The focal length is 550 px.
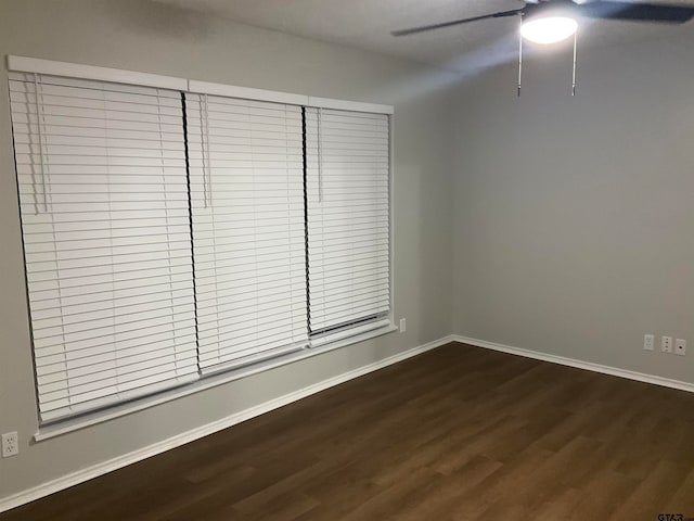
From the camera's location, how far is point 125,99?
9.09 feet

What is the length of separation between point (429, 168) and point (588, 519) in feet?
9.73

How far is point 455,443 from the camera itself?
10.2 ft

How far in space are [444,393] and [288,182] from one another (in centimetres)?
180

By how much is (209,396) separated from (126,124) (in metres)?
1.61

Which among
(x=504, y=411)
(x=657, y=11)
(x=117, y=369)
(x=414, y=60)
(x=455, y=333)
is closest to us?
(x=657, y=11)

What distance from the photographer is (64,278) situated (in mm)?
2617

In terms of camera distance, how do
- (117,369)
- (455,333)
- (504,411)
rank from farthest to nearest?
1. (455,333)
2. (504,411)
3. (117,369)

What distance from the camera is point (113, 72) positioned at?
2.69 metres

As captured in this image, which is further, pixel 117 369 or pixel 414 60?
pixel 414 60

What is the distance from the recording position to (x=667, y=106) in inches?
145

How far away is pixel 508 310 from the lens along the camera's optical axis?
4.71 meters

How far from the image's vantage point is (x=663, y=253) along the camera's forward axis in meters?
3.81

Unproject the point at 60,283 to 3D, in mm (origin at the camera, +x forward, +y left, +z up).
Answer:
(2607, 1369, -111)

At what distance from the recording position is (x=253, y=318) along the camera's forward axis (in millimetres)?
3434

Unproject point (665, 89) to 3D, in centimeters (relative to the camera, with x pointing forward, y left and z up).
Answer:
(369, -215, 115)

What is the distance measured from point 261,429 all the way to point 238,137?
5.77ft

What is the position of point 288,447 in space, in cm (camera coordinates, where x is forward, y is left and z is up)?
(308, 33, -105)

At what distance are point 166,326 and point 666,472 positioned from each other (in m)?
2.71

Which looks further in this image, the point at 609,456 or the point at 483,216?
the point at 483,216

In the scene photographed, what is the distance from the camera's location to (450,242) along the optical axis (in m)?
4.96

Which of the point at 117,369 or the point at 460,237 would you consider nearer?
the point at 117,369

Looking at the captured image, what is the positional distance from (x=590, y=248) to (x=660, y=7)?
220cm
